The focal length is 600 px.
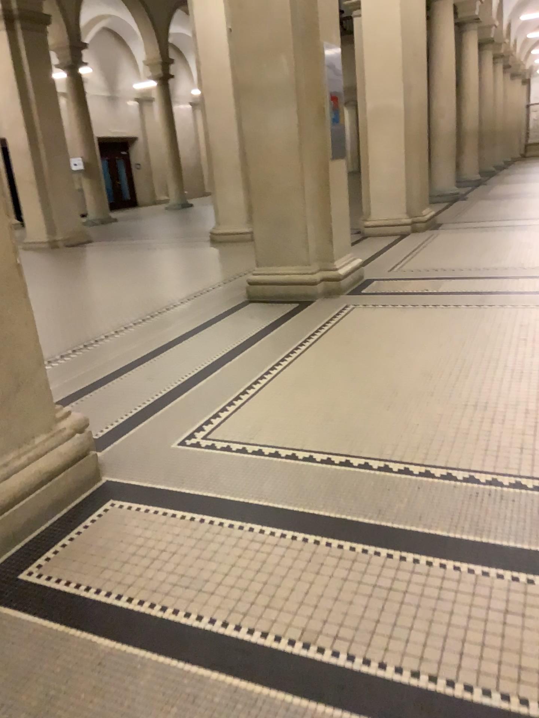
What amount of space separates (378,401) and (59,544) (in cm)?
164

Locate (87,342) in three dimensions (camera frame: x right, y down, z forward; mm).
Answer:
(-1389, -69, 4566)

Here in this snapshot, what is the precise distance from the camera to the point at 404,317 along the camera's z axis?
174 inches

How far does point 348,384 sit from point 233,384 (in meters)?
0.67

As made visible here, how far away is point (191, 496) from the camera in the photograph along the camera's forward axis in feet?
7.59

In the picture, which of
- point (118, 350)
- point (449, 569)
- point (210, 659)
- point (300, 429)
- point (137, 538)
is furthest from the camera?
point (118, 350)

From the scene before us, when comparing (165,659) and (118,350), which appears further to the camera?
(118,350)

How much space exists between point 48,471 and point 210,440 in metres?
0.78

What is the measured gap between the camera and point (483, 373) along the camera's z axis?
319 cm

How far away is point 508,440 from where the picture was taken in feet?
8.07

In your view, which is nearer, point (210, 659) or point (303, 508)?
point (210, 659)

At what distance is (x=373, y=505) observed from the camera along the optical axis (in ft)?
6.98

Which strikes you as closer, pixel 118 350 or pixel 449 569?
pixel 449 569

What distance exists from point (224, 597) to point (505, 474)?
114cm

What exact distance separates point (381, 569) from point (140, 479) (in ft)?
3.68

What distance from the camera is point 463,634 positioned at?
152cm

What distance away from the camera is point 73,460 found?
236cm

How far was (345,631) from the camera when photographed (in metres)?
1.57

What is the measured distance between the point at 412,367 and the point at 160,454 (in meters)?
1.54

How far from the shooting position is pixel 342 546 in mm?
1903

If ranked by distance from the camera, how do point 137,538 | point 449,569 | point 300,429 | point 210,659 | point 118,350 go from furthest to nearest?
point 118,350 > point 300,429 > point 137,538 > point 449,569 > point 210,659

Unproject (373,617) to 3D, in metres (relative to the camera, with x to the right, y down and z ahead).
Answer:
(0.28, 0.72, 1.60)

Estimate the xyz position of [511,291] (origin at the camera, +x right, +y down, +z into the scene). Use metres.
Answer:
(1.94, -0.48, 4.76)
